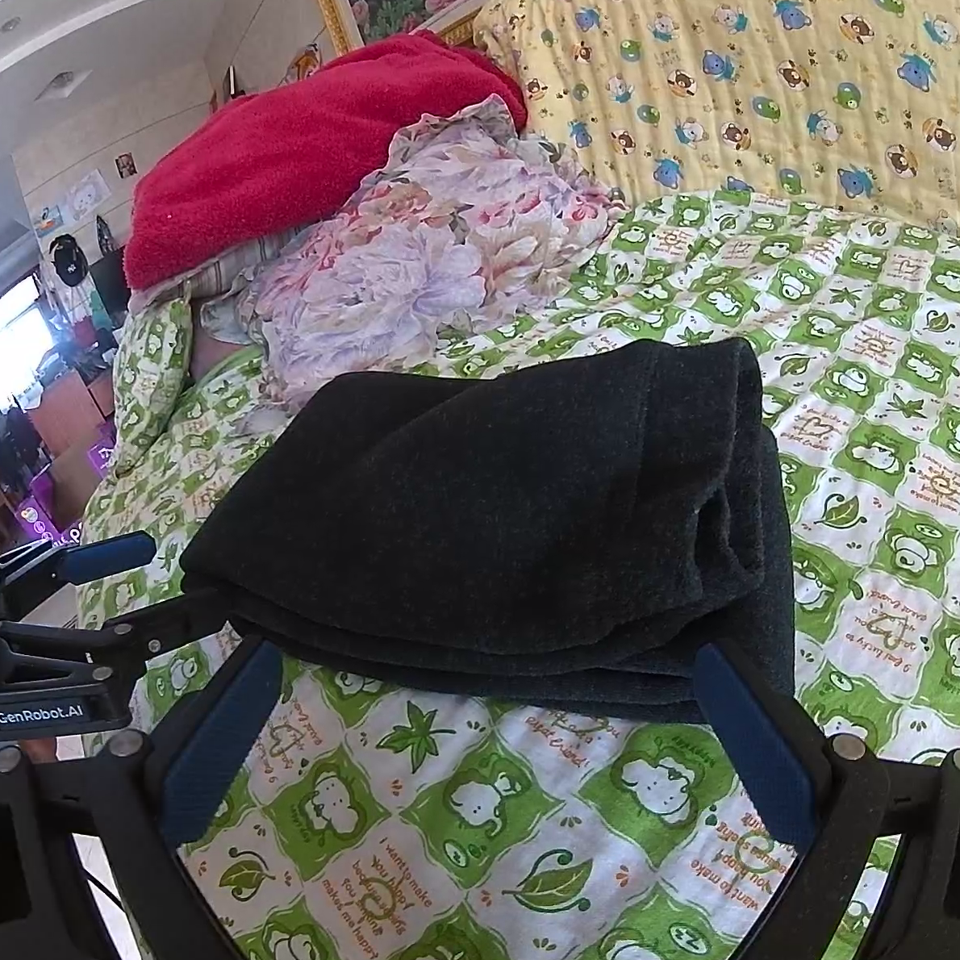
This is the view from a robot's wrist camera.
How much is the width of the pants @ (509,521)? About 4.6 in.
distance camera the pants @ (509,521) About 6.2 in.
